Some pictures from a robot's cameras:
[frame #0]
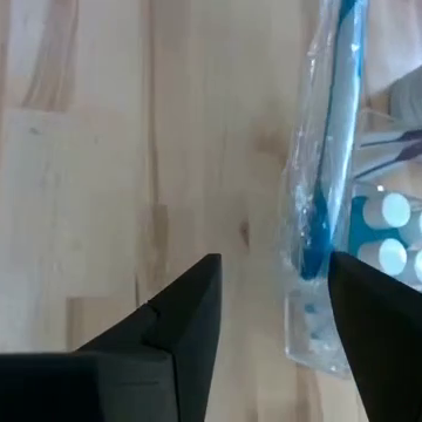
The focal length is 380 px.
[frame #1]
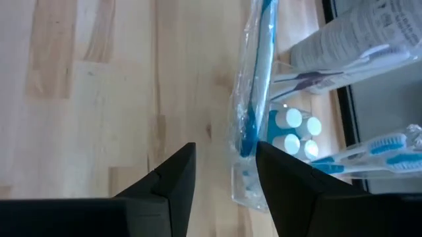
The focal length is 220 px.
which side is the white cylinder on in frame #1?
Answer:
right
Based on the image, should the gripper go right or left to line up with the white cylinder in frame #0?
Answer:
right
